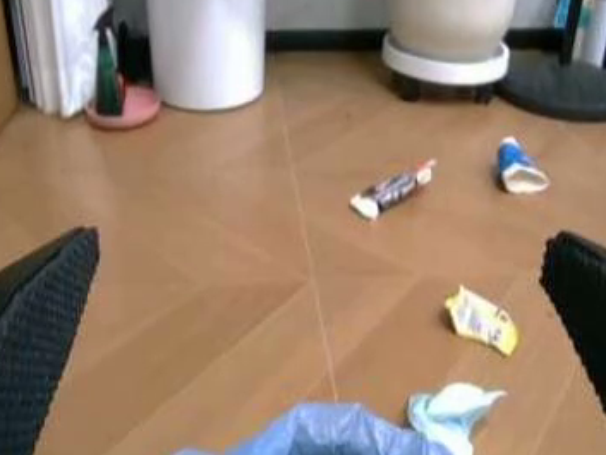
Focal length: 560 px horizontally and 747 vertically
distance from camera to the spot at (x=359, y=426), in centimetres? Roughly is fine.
around 42 cm

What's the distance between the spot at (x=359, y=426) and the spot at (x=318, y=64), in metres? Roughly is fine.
around 1.68 m

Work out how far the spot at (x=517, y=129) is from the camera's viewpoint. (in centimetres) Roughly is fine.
around 160 cm

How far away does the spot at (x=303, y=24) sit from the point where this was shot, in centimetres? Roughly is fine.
around 210 cm

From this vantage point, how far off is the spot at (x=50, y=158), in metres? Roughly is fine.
around 1.36 m

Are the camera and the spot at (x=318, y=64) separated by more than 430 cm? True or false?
false

